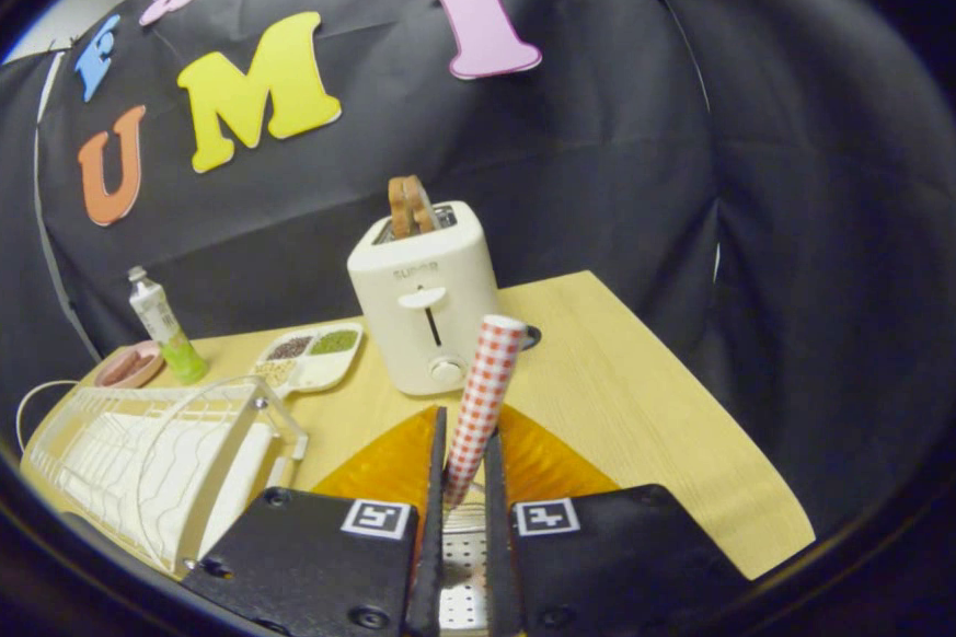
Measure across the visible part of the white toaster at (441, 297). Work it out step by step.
Physical size ≈ 10.8 cm
Edge pixels: (367, 318), (495, 283)
Size in the image = √((495 − 367)² + (318 − 283)²) = 133 px
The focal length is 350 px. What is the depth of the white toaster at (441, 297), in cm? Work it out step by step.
Depth = focal length × physical size ÷ size in the image = 350 × 10.8 ÷ 133 = 28.4 cm
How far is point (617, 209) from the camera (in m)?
0.59
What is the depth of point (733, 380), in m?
0.58
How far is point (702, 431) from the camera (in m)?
0.20
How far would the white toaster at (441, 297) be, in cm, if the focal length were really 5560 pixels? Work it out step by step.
Depth = focal length × physical size ÷ size in the image = 5560 × 10.8 ÷ 133 = 451.5 cm
